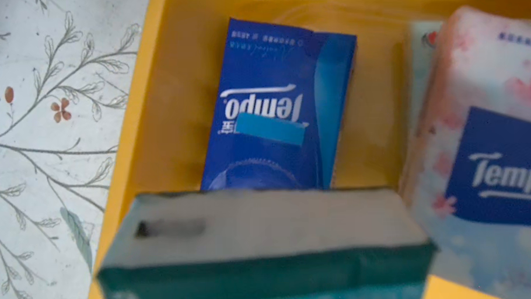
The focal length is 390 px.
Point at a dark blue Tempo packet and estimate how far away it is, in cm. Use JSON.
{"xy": [287, 66], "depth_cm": 14.6}
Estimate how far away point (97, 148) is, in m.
0.197
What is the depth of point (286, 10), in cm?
17.1
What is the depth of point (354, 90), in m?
0.172
